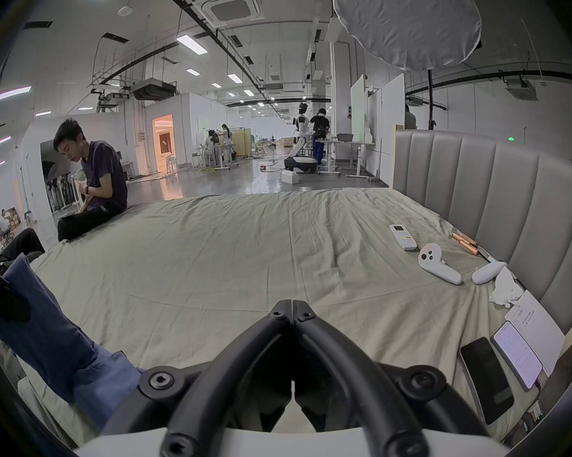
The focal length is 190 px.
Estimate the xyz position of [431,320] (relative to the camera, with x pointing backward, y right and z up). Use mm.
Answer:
(-250, 260, -170)

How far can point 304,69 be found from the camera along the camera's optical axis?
18.475ft

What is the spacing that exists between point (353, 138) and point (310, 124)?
1.328 meters

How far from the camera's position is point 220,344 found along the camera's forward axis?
0.845ft

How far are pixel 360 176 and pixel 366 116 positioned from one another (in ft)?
4.087

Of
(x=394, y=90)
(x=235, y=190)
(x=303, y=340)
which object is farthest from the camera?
(x=235, y=190)

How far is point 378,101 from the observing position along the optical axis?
2693 millimetres

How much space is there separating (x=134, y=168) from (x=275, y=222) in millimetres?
7863

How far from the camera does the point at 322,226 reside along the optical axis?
24.08 inches

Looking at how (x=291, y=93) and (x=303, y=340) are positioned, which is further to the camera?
(x=291, y=93)

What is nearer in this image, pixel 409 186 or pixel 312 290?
pixel 312 290

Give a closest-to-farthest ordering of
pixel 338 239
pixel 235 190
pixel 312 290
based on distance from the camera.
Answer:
1. pixel 312 290
2. pixel 338 239
3. pixel 235 190

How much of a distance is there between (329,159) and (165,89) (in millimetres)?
6387

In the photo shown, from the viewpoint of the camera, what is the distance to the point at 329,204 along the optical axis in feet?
2.598

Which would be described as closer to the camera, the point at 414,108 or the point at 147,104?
the point at 147,104

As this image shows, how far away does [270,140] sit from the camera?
6.514 m

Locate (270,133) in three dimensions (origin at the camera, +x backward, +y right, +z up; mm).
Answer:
(-6575, -623, 3565)

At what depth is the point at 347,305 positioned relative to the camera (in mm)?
322

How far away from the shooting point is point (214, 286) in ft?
1.242

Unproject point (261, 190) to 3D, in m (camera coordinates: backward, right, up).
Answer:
(-3.097, -0.411, 0.622)

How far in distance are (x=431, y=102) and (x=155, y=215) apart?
186.5 centimetres

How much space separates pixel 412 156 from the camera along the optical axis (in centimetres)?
73.0

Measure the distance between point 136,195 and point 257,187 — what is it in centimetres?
318.9
